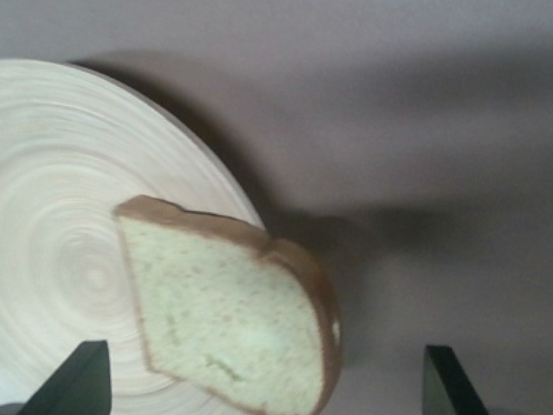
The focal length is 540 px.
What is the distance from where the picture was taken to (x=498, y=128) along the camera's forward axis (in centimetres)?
26.5

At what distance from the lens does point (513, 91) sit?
25.6 centimetres

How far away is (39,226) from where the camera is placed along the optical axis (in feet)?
1.25

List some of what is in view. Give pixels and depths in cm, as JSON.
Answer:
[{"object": "bread", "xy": [229, 321], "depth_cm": 30.2}]

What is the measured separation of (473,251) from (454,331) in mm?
53

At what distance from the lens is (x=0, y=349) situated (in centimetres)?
42.4

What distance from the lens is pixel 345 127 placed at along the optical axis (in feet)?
0.96

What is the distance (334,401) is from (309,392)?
0.09m

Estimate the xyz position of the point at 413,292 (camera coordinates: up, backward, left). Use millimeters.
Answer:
(-50, -314, -80)

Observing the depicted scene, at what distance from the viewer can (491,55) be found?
253 millimetres

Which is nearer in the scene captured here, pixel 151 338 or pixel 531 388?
pixel 531 388

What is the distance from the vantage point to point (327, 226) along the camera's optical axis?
0.32 m

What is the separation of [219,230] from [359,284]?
0.310 ft

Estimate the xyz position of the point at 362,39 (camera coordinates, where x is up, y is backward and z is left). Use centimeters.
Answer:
(8.8, -27.1, -4.5)

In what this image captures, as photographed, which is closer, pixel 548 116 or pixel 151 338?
pixel 548 116

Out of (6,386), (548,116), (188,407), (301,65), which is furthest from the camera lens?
(6,386)

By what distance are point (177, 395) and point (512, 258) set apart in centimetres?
24.2

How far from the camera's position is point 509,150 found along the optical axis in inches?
10.51
